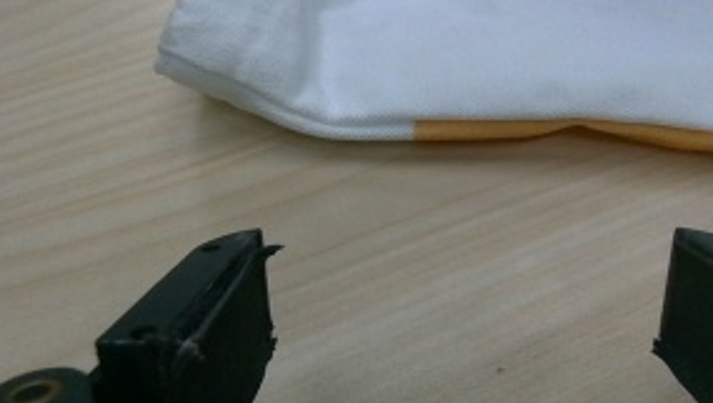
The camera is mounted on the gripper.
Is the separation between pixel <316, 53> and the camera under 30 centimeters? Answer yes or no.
Yes

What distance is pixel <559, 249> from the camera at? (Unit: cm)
Approx. 15.4 centimeters

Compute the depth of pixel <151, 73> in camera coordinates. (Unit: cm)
Approx. 20.0 centimeters

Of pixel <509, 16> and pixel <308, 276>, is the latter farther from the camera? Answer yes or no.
No

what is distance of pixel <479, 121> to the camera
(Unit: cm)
Approx. 16.7 centimeters

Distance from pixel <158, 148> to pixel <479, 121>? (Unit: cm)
Approx. 10.2 centimeters

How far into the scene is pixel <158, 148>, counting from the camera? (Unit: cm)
Approx. 18.2 centimeters

